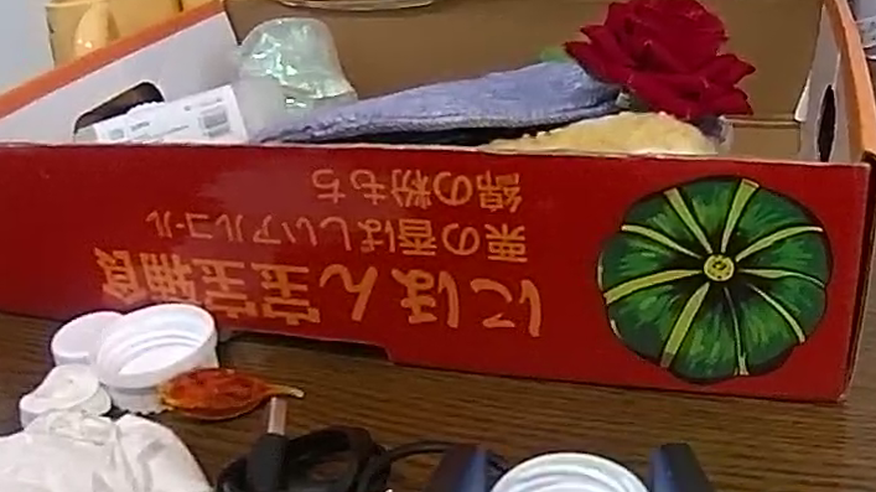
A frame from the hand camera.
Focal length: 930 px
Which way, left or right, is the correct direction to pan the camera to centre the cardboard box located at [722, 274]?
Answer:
Right
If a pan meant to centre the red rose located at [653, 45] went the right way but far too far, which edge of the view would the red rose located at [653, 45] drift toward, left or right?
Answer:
Left
